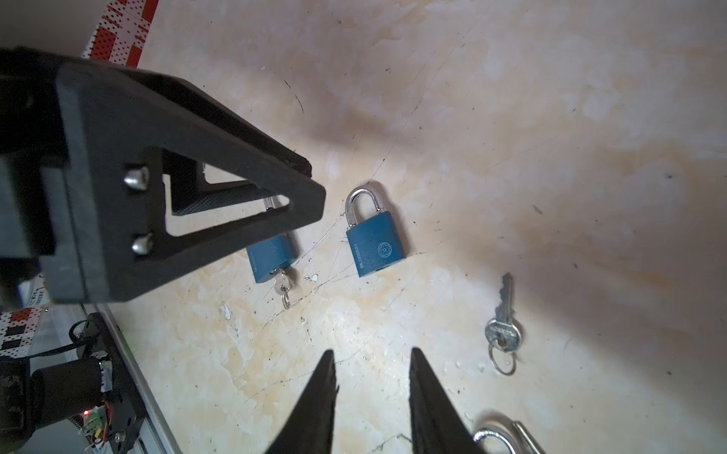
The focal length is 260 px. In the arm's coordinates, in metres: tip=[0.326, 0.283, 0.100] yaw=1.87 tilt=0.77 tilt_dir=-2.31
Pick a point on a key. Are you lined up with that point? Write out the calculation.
Key: pixel (281, 278)
Spot straight below the gripper: (424, 323)
Offset right in the picture ~ -0.122 m
Offset up in the picture ~ 0.028 m
Picture right, in the arm's axes = (cos(yaw), sin(yaw)) = (cos(1.87), sin(1.87)) = (-0.295, 0.956)
Picture up, in the arm's axes = (-sin(yaw), cos(yaw)) = (-0.956, -0.295)
Move = offset right * picture right + offset up * picture up = -0.122 * (-0.295, 0.956) + 0.028 * (-0.956, -0.295) = (0.009, -0.125) m
Target = tip + move = (0.326, 0.283) + (0.009, -0.125) = (0.335, 0.158) m
Length of the move = sqrt(0.009**2 + (-0.125)**2) = 0.125 m
Lined up (within 0.02 m)? 0.125 >= 0.02, so no
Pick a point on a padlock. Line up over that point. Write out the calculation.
Padlock: pixel (375, 241)
Spot straight below the gripper: (424, 323)
Offset right in the picture ~ -0.029 m
Offset up in the picture ~ 0.052 m
Picture right, in the arm's axes = (cos(yaw), sin(yaw)) = (cos(1.87), sin(1.87)) = (-0.295, 0.956)
Picture up, in the arm's axes = (-sin(yaw), cos(yaw)) = (-0.956, -0.295)
Move = offset right * picture right + offset up * picture up = -0.029 * (-0.295, 0.956) + 0.052 * (-0.956, -0.295) = (-0.041, -0.043) m
Target = tip + move = (0.326, 0.283) + (-0.041, -0.043) = (0.285, 0.240) m
Length of the move = sqrt((-0.041)**2 + (-0.043)**2) = 0.059 m
Already lined up (within 0.02 m)? 0.059 >= 0.02, so no
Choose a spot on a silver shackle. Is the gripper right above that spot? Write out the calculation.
Silver shackle: pixel (364, 190)
Spot straight below the gripper: (424, 323)
Offset right in the picture ~ -0.042 m
Offset up in the picture ~ 0.092 m
Picture right, in the arm's axes = (cos(yaw), sin(yaw)) = (cos(1.87), sin(1.87)) = (-0.295, 0.956)
Picture up, in the arm's axes = (-sin(yaw), cos(yaw)) = (-0.956, -0.295)
Move = offset right * picture right + offset up * picture up = -0.042 * (-0.295, 0.956) + 0.092 * (-0.956, -0.295) = (-0.076, -0.067) m
Target = tip + move = (0.326, 0.283) + (-0.076, -0.067) = (0.250, 0.216) m
Length of the move = sqrt((-0.076)**2 + (-0.067)**2) = 0.101 m
Lined up (within 0.02 m)? 0.101 >= 0.02, so no
